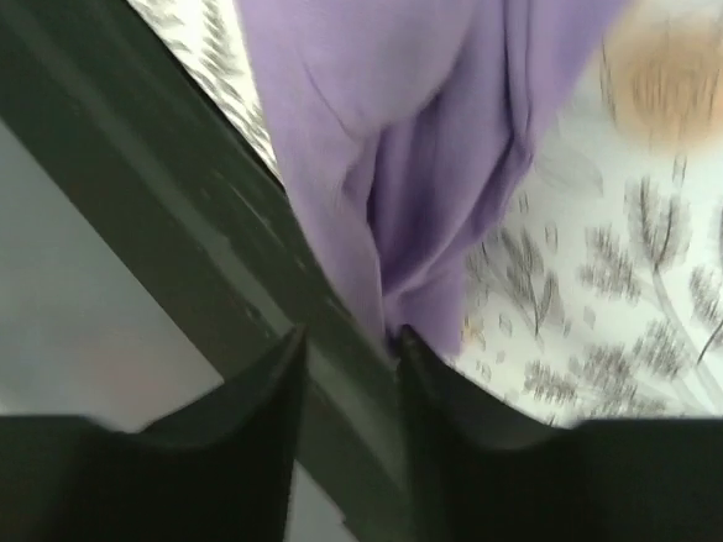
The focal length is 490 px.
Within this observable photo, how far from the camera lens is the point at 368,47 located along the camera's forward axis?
138mm

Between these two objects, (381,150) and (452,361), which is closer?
(381,150)

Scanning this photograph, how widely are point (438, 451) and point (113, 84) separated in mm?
209

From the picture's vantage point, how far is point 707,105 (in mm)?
116

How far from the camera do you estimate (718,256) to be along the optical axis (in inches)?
5.06

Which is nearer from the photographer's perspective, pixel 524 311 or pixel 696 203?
pixel 696 203

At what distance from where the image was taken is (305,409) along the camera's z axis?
0.243 m

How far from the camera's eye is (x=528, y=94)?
12.8cm

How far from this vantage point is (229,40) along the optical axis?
6.71 inches

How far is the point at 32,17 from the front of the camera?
21.4cm

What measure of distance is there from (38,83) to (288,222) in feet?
0.497

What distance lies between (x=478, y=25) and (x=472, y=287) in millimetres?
82

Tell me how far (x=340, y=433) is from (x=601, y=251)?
153 mm

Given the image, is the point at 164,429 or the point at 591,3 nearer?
the point at 164,429

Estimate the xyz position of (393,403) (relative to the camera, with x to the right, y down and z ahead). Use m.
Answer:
(0.014, 0.057, 0.211)

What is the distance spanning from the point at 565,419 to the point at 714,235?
0.081 meters

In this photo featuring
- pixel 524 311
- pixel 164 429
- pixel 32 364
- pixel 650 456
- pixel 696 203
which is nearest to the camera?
pixel 650 456

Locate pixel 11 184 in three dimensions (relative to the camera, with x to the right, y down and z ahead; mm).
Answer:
(-211, -52, 287)

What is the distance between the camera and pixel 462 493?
6.1 cm

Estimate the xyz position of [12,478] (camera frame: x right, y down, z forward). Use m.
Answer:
(-0.023, 0.014, 0.031)

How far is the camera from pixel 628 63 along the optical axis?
11.9 centimetres

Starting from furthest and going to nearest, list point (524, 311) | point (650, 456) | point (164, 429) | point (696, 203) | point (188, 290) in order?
point (188, 290)
point (524, 311)
point (696, 203)
point (164, 429)
point (650, 456)

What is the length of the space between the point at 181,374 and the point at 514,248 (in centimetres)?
22.1
